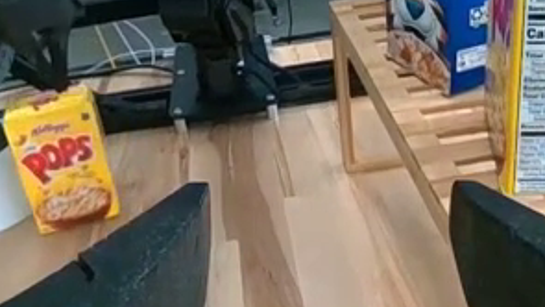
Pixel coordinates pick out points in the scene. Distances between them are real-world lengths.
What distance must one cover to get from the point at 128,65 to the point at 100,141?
355 millimetres

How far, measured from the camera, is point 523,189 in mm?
259

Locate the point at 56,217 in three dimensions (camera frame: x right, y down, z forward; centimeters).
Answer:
(-19.8, 5.7, 56.0)

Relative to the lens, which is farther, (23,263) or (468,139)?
(23,263)

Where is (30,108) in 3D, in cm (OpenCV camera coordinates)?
(-20.3, -3.9, 50.6)

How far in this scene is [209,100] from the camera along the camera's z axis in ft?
2.30

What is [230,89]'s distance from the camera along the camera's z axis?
705 mm

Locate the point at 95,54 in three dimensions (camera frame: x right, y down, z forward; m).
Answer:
(-0.274, -0.154, 0.926)

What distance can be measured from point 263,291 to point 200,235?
1.272ft

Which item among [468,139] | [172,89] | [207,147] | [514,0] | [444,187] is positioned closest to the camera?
[514,0]

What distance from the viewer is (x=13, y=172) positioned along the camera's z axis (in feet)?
1.84

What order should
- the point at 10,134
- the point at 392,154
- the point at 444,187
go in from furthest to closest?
1. the point at 392,154
2. the point at 10,134
3. the point at 444,187

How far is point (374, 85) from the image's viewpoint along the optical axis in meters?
0.38

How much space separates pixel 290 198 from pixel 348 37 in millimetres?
178

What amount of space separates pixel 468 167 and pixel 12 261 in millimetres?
416

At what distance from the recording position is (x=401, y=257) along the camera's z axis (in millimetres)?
483

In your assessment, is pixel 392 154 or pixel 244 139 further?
pixel 244 139

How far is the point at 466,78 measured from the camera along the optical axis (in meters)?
0.34

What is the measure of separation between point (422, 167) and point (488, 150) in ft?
0.12

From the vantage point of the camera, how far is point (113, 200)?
572 millimetres

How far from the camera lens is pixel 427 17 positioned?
34.4cm

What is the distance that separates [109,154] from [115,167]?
30mm
